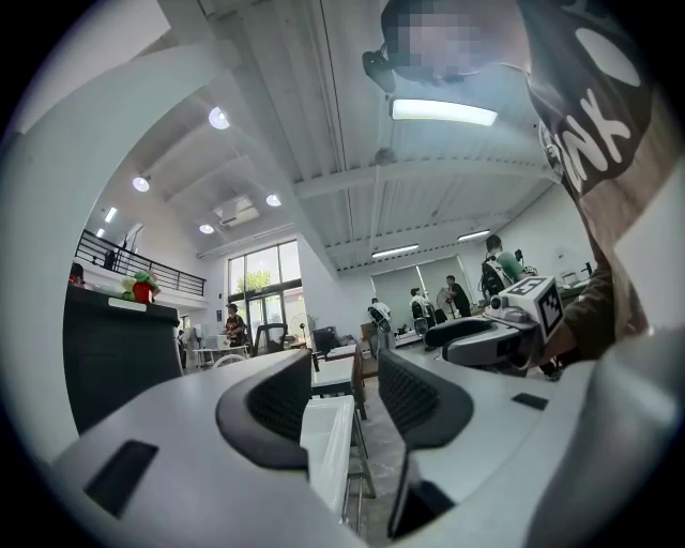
Given the spot at 245,165 and the spot at 409,415, the farther one from the lens is the spot at 245,165.
Of the spot at 239,263 and the spot at 338,237, the more remote from the camera is the spot at 239,263.
With the spot at 282,187 set to zero depth, the spot at 311,234 sits at 1.05 m.
The estimated depth of the spot at 308,142 from the camera is 1.38 m.
Going straight from the spot at 282,187 to the spot at 338,237 covers 2.00 m.
